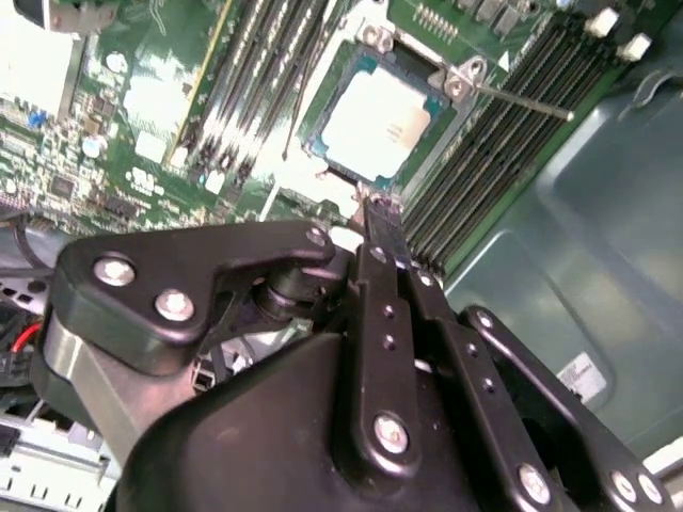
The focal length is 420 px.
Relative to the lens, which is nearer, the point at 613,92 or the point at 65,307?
the point at 65,307

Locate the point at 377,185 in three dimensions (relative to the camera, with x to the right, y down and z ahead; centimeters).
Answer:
(1.9, -3.6, 22.4)

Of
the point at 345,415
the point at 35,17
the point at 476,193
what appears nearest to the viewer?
the point at 345,415

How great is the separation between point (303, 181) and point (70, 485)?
0.22 meters

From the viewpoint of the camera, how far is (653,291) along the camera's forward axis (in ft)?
0.48

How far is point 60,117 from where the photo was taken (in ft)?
0.68

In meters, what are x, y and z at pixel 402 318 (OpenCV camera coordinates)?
(0.014, 0.015, 0.096)

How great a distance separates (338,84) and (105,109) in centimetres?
11.7

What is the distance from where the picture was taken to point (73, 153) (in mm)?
219

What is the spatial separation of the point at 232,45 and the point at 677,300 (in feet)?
0.66

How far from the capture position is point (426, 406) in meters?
0.08

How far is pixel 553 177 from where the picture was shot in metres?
0.22

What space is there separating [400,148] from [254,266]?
138 millimetres

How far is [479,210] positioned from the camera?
0.24 metres

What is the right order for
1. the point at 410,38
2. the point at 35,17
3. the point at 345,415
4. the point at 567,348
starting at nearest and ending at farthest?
the point at 345,415
the point at 35,17
the point at 567,348
the point at 410,38

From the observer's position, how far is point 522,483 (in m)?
0.06

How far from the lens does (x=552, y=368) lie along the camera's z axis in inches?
6.62

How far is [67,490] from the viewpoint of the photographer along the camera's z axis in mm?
240

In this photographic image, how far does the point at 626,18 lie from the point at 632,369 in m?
0.15

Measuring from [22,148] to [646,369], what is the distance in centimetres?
29.3

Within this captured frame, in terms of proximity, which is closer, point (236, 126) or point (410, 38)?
point (410, 38)

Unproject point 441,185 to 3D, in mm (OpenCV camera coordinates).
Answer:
(54, -37, 228)

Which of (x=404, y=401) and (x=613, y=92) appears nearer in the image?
(x=404, y=401)
